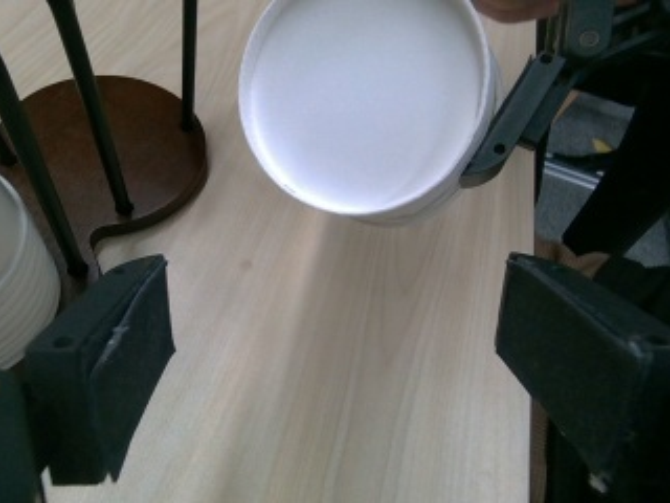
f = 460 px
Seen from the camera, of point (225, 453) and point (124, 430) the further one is point (225, 453).
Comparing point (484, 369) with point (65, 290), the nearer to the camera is point (65, 290).
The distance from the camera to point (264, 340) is 21 centimeters.
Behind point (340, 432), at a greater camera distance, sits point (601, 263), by 18 centimeters.
